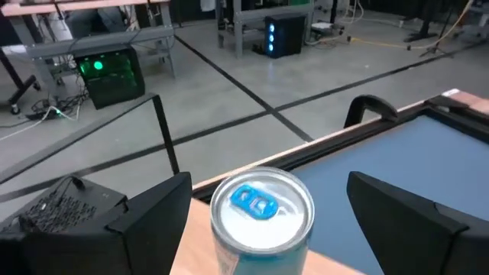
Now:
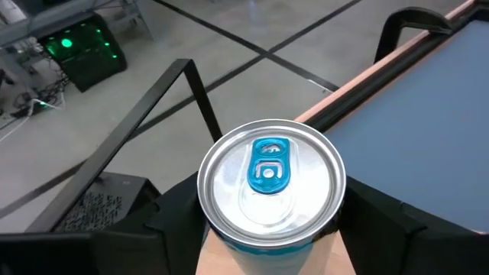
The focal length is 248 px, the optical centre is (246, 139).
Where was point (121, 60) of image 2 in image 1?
[140, 89]
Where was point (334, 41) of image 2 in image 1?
[335, 112]
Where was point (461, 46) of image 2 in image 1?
[407, 134]
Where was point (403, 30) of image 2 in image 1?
[365, 111]
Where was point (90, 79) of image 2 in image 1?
[107, 100]
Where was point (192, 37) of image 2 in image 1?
[210, 83]
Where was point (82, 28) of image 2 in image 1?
[115, 56]
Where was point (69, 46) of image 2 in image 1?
[99, 69]
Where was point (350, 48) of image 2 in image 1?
hidden
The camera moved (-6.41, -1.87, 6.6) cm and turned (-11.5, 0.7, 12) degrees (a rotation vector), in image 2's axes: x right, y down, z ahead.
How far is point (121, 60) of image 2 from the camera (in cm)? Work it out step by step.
Match in image 1: (140, 89)
Lens distortion: small
Corrected for the turn = (140, 89) rotated by (11.5, -0.7, -12) degrees = (117, 60)
Shift in x = 117 - 121 = -4 px, too small to triangulate
Depth: about 234.9 cm
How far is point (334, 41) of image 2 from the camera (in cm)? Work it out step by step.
Match in image 1: (335, 112)
Lens distortion: small
Corrected for the turn = (335, 112) rotated by (11.5, -0.7, -12) degrees = (323, 41)
Shift in x = 323 - 334 = -11 px
Pixels from centre = 323 - 246 = 77 px
Depth = (focal length * move right - pixels from centre * move ahead) / shift = (248 * (-6.41) - 77 * 6.6) / (-11) = (-1589.68 - 508.2) / (-11) = -2097.88 / (-11) = 190.7 cm
